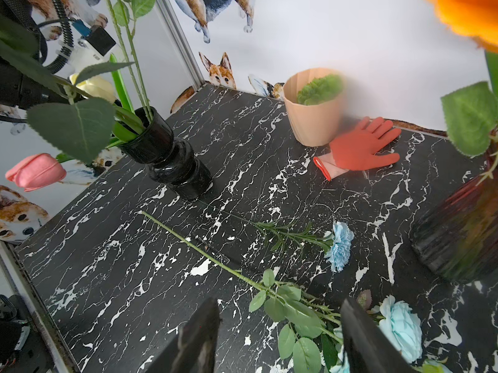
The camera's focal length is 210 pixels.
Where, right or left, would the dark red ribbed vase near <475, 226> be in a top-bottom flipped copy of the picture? right
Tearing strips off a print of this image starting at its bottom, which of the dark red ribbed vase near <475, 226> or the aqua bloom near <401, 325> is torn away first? the aqua bloom
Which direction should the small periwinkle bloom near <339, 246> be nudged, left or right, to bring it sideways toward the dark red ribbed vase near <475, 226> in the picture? right
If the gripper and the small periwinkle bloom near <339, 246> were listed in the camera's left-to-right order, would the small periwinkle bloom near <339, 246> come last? yes
